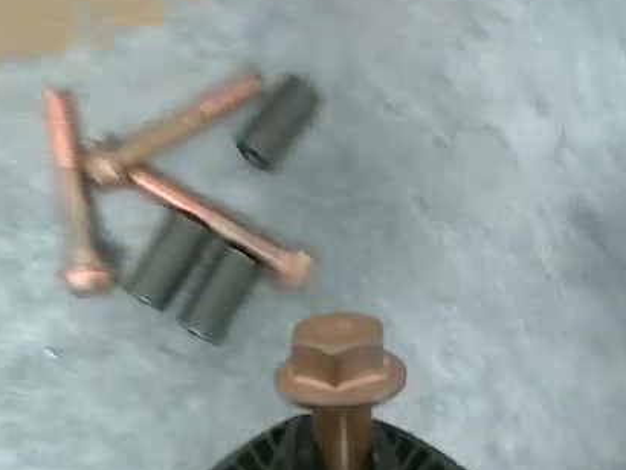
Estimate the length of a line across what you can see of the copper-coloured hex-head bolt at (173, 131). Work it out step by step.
Physical size ≈ 7.5 cm
Opposite edges: (90, 176), (262, 84)
Size in pixels = √((262 − 90)² + (176 − 84)²) = 195 px
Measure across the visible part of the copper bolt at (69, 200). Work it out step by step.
Physical size ≈ 8.1 cm
Opposite edges: (44, 92), (92, 294)
Size in pixels = √((92 − 44)² + (294 − 92)²) = 208 px
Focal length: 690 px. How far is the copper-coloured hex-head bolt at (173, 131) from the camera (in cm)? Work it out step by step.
Distance = focal length × physical size / size in pixels = 690 × 7.5 / 195 = 26.5 cm
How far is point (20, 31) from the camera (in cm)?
23.4
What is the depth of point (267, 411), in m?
0.271
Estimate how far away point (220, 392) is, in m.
0.267
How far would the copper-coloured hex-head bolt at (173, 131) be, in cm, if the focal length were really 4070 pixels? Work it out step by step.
Distance = focal length × physical size / size in pixels = 4070 × 7.5 / 195 = 156.5 cm
